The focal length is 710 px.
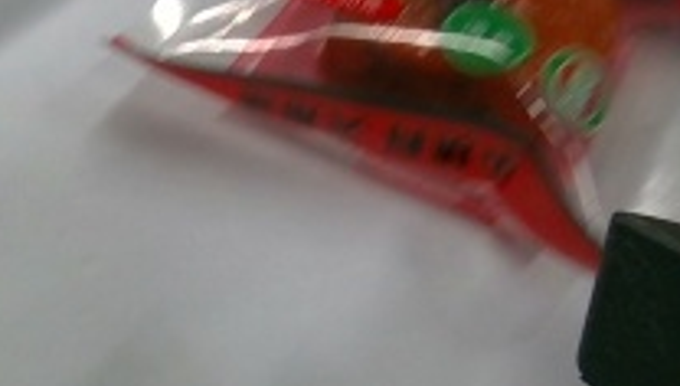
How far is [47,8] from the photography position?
0.173 metres

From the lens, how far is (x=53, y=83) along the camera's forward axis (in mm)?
159

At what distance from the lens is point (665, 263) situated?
8.7 centimetres

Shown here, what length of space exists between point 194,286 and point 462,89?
0.064 metres

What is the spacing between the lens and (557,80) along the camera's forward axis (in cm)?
14.6

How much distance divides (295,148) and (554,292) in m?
0.060

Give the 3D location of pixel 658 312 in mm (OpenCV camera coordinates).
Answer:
(36, 14, 89)

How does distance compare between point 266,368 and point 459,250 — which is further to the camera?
point 459,250

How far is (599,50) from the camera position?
6.10 inches

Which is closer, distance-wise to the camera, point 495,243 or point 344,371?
point 344,371

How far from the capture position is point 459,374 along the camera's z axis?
135mm

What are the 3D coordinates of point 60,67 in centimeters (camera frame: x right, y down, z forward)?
(-6.6, -3.0, 16.2)

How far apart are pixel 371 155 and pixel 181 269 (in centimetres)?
4.4

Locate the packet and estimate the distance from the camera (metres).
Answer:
[469,40], 0.146 metres

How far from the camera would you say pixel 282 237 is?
145mm

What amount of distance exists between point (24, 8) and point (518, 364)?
14.1 centimetres

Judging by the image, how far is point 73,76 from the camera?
161 millimetres
